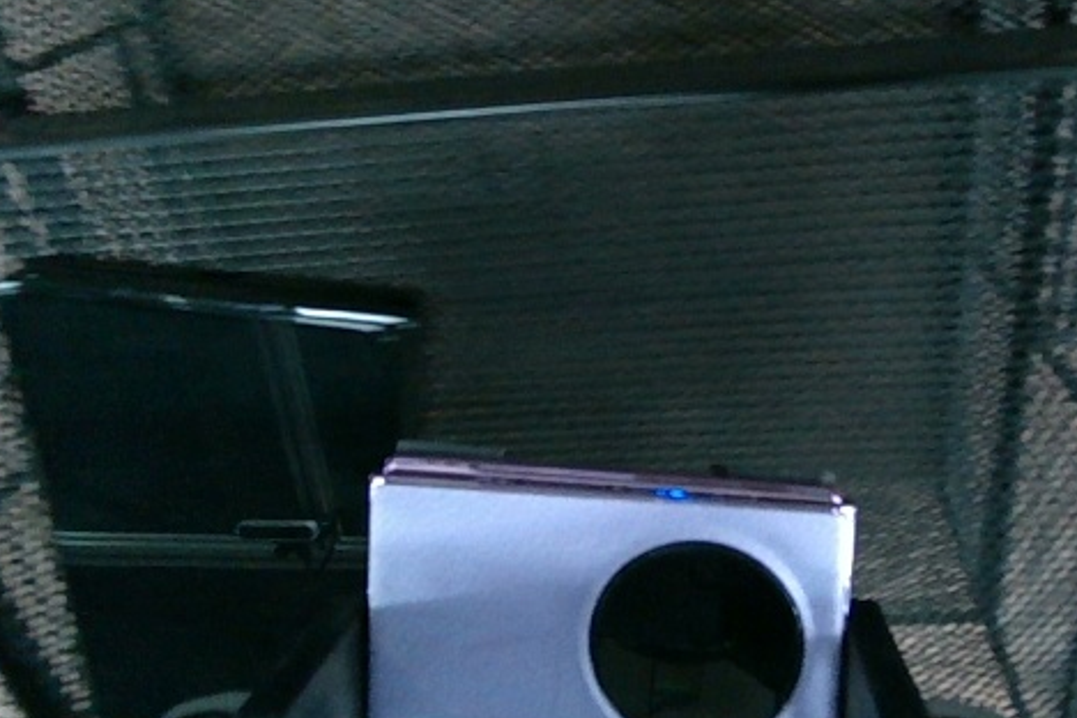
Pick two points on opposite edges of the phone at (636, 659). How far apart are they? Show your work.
Physical size ≈ 7.2 cm
Opposite edges: (372, 654), (839, 663)
Size in pixels = √((839 - 372)² + (663 - 654)²) = 467 px
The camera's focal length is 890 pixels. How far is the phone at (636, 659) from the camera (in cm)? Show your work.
Distance from the camera = focal length · physical size / size in pixels = 890 · 7.2 / 467 = 13.7 cm
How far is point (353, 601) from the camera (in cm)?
14.6
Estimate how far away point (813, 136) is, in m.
0.271
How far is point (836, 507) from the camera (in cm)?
13.3
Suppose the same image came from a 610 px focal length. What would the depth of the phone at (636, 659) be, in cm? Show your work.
Distance from the camera = focal length · physical size / size in pixels = 610 · 7.2 / 467 = 9.4 cm
